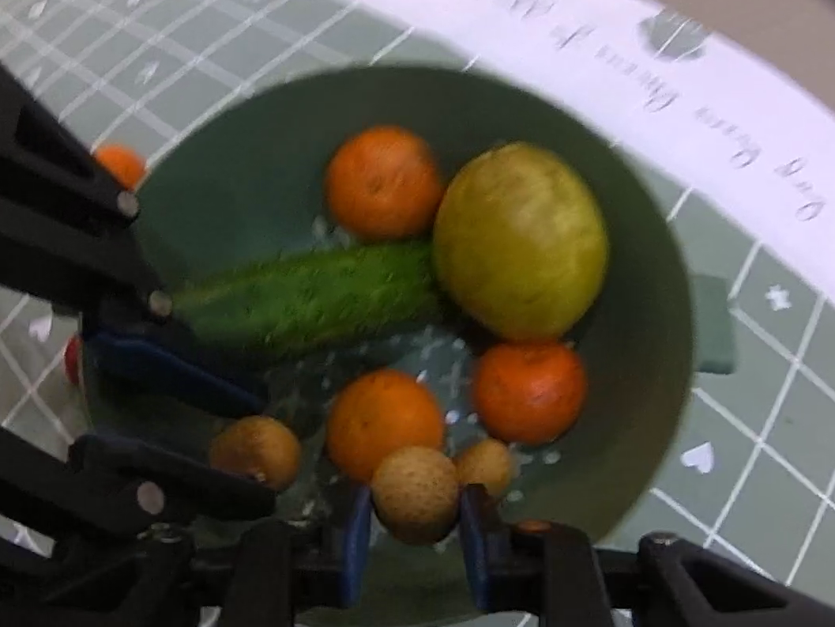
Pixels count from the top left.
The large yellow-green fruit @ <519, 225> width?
roughly 6.2 cm

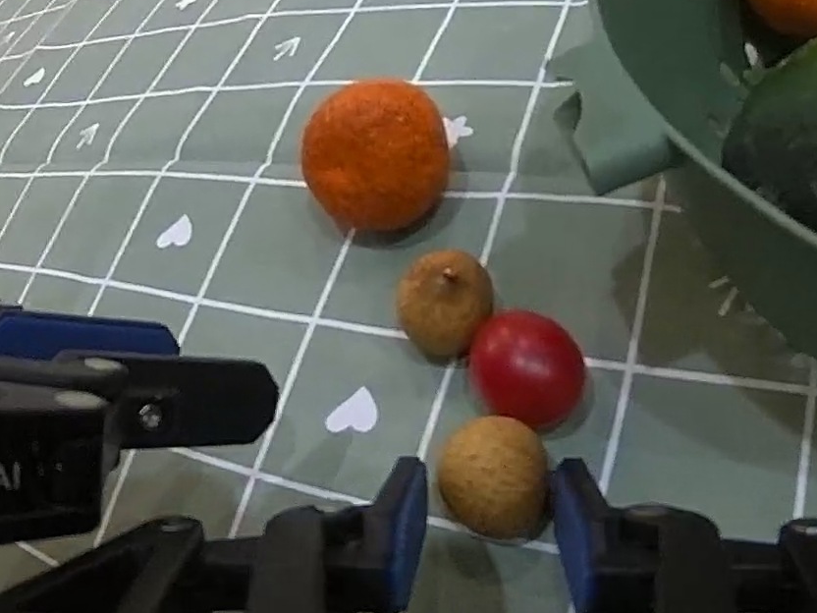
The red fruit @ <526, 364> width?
roughly 2.8 cm

